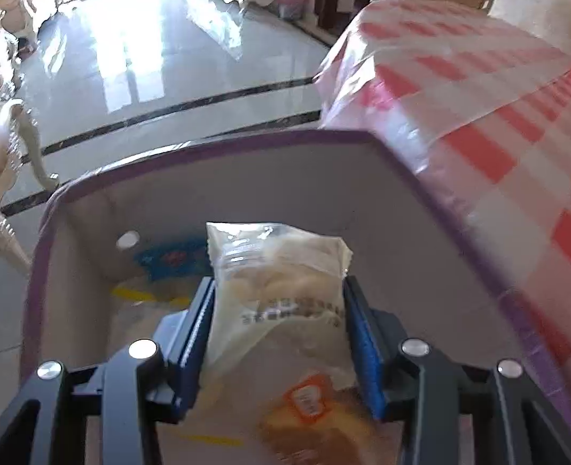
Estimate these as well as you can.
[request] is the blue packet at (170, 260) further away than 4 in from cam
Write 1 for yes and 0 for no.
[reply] 1
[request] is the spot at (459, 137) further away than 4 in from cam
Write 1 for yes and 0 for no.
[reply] 1
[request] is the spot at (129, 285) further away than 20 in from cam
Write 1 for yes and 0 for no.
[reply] 0
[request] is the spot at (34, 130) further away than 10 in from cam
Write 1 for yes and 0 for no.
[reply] 1
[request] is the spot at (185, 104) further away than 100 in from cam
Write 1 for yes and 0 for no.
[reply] 0
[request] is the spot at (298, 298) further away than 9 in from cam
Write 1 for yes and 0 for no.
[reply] 0
